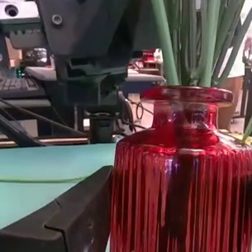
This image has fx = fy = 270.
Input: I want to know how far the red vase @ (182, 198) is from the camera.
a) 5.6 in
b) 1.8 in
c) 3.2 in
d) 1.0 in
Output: c) 3.2 in
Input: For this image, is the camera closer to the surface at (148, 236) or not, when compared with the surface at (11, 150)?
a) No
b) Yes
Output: b) Yes
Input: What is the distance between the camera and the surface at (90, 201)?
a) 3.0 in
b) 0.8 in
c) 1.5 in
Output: a) 3.0 in
